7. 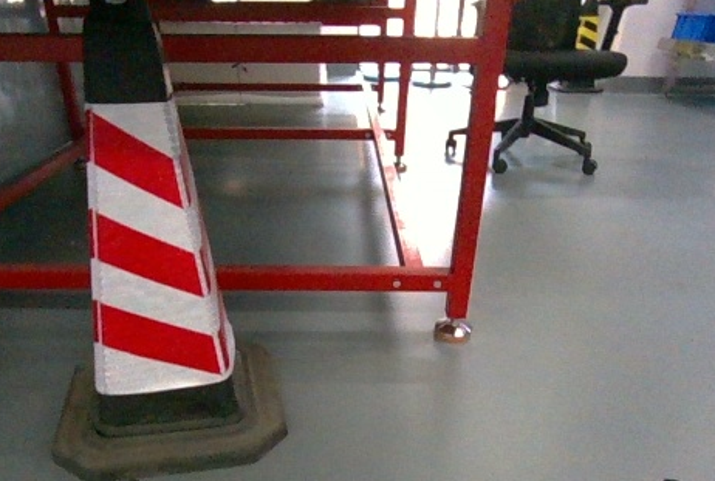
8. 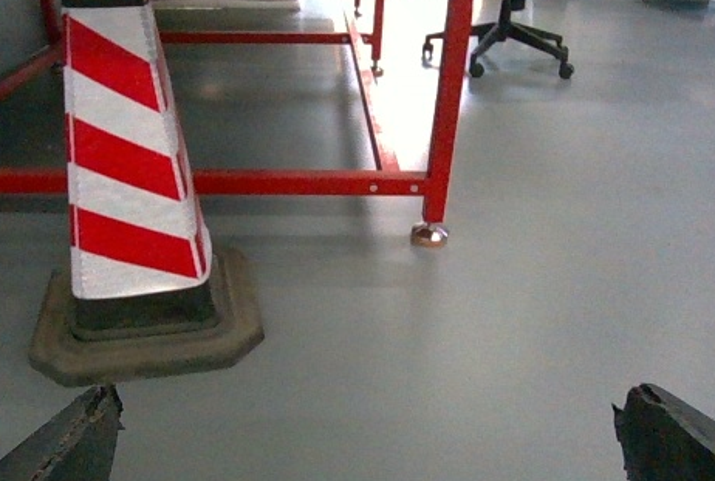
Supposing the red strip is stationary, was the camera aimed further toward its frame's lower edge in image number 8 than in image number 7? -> Yes.
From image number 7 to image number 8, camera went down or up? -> Down.
